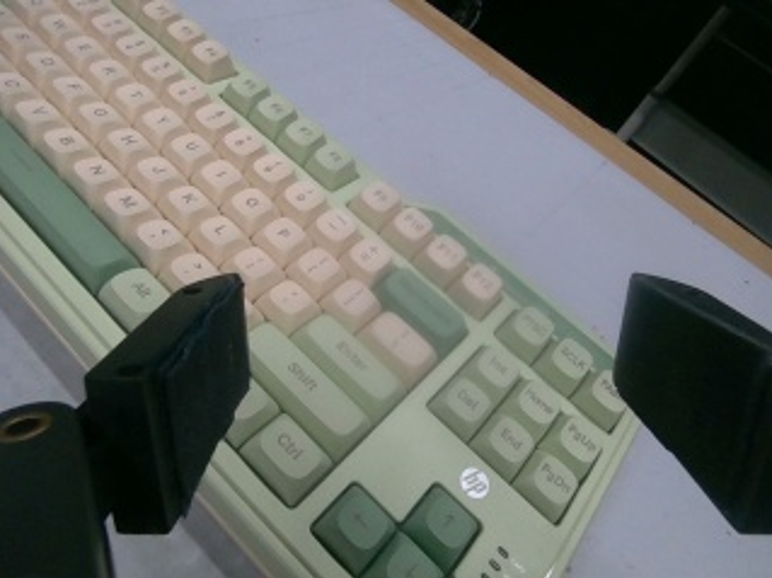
Please work out how wide the Ctrl @ (291, 463) is.
(1) 21 mm (2) 90 mm (3) 44 mm
1

Along the viewing direction, how far away is the keyboard @ (129, 168)?
(1) 100 mm (2) 49 mm (3) 204 mm
3

